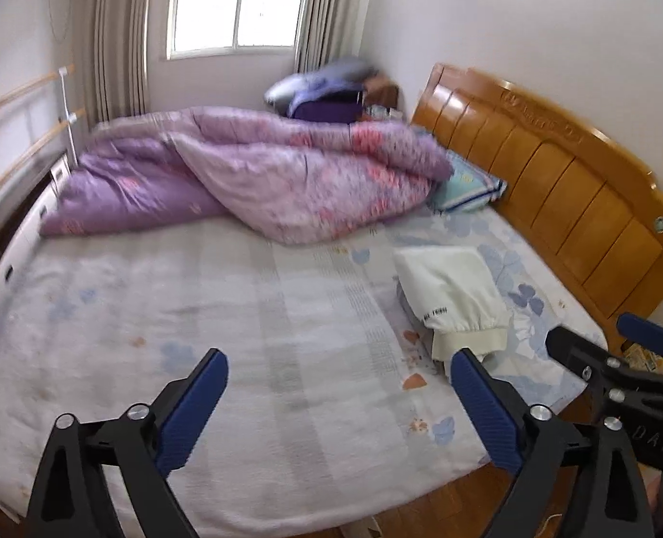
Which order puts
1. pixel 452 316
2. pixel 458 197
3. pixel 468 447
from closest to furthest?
pixel 468 447, pixel 452 316, pixel 458 197

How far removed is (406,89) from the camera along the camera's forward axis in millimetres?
2119

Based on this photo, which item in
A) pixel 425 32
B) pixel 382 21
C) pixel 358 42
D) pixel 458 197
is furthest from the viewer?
pixel 358 42

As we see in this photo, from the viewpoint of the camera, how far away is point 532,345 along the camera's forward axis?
2.396ft

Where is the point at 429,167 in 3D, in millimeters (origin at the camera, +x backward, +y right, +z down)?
(-1039, 376, -393)

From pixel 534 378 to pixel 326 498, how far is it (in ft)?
2.101

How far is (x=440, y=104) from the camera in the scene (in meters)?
1.582

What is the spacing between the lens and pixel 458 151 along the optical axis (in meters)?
1.477

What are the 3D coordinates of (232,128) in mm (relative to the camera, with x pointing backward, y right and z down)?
(-1214, -466, -664)

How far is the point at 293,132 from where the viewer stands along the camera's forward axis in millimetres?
1117

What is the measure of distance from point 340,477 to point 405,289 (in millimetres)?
466

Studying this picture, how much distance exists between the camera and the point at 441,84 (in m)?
1.567

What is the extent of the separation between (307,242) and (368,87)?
2041mm

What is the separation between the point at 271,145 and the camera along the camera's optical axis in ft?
3.512

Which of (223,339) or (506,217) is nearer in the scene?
(223,339)

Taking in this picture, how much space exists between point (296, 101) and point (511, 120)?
1.641 metres

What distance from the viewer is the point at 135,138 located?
41.44 inches

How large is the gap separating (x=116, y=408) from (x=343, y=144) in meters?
1.097

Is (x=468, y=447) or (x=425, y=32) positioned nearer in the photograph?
(x=468, y=447)

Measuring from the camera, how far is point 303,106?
6.792ft

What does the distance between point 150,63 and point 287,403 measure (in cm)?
342.2

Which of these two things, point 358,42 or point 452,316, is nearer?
point 452,316

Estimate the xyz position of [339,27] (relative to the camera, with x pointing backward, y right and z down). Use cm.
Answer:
(-240.3, 7.3, -264.5)
